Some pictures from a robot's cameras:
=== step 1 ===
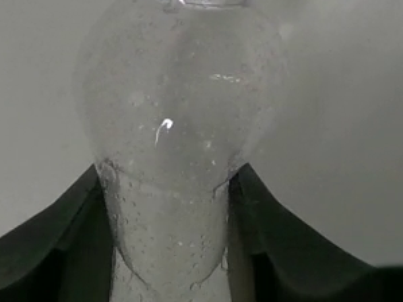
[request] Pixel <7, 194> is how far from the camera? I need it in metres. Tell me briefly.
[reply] Close to 0.247 metres.
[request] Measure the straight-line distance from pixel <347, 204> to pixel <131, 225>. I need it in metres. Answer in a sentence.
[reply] My estimate is 0.083 metres.
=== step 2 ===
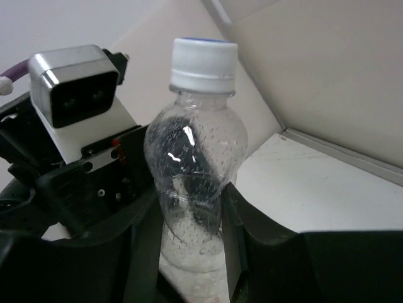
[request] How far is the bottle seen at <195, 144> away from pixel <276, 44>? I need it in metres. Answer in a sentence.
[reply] It comes to 0.612 metres.
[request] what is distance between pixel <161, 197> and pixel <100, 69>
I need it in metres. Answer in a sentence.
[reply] That's roughly 0.080 metres.
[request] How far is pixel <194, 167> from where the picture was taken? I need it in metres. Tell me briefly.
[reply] Maybe 0.114 metres.
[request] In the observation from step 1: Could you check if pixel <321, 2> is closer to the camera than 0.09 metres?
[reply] No.
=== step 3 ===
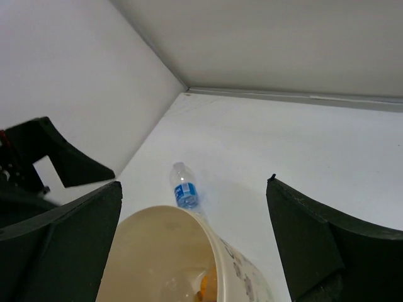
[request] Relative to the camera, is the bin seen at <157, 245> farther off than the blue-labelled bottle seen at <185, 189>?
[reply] No.
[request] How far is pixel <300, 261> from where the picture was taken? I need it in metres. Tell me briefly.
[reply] 0.098 metres, roughly.
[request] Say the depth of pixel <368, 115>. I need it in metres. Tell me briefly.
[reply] Around 0.541 metres.
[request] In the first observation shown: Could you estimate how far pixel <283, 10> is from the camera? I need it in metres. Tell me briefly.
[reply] 0.173 metres, roughly.
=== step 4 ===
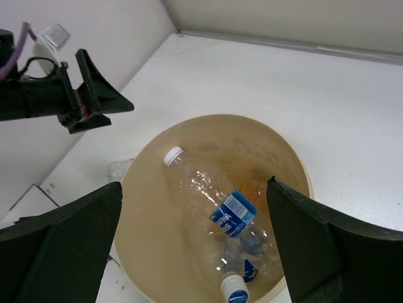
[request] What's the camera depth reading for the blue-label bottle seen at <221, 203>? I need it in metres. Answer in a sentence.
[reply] That's 0.331 metres.
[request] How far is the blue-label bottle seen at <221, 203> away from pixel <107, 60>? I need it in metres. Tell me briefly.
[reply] 0.684 metres
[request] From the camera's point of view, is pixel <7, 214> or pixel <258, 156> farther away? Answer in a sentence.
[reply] Pixel <7, 214> is the more distant one.
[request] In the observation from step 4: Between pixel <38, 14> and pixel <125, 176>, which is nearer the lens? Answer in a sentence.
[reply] Pixel <125, 176> is nearer.
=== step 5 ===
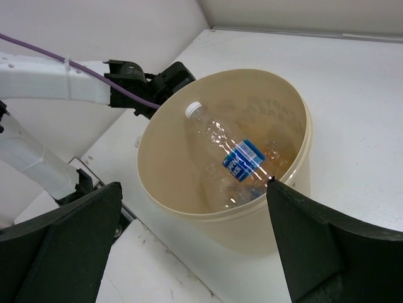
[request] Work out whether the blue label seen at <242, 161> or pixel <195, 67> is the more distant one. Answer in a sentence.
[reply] Pixel <195, 67> is deeper.
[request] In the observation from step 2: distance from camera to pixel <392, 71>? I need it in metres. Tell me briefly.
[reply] Approximately 0.412 metres.
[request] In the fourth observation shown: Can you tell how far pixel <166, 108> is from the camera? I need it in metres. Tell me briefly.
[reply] Depth: 0.731 metres.
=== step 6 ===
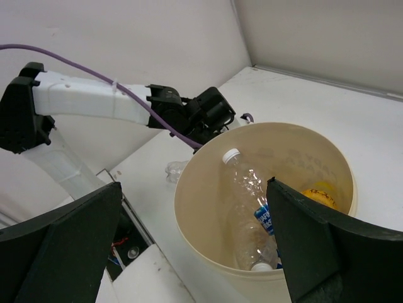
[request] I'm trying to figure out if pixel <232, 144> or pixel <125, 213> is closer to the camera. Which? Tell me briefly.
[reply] Pixel <232, 144>, by the look of it.
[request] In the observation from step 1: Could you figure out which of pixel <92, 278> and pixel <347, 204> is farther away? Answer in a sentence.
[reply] Pixel <347, 204> lies farther out.
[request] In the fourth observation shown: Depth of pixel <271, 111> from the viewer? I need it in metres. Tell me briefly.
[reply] 0.608 metres.
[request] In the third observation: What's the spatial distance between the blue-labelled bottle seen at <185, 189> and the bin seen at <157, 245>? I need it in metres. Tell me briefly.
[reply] Around 0.199 metres.
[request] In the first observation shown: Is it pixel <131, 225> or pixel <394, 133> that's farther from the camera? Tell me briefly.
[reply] Probably pixel <131, 225>.
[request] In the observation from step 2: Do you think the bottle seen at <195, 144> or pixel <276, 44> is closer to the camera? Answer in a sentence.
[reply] I'd say the bottle seen at <195, 144>.
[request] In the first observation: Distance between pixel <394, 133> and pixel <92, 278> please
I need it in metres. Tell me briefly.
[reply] Around 0.117 metres.
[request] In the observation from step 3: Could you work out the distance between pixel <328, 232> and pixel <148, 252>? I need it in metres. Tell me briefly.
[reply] Around 0.411 metres.
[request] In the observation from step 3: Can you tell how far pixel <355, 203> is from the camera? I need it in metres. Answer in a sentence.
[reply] Pixel <355, 203> sits about 0.454 metres away.
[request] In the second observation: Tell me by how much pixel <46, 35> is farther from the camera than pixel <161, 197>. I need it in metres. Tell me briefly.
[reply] 0.502 metres behind.
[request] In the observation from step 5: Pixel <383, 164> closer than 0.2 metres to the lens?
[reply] No.
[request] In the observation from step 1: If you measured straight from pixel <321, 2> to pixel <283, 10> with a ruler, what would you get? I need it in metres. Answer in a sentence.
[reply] They're about 0.012 metres apart.
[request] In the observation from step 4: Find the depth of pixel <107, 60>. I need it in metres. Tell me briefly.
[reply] Roughly 0.803 metres.
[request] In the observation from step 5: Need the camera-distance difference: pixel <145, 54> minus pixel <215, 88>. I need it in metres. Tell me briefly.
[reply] About 0.489 metres further away.
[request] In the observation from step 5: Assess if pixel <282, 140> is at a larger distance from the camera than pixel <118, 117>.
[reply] No.
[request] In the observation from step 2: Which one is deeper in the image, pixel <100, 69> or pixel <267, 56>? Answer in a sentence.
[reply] Pixel <267, 56> is farther.
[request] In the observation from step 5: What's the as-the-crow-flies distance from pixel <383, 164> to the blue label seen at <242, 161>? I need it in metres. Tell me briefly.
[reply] Looks like 0.286 metres.
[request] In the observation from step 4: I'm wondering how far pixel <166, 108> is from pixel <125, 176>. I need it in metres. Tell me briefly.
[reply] Straight line: 0.431 metres.
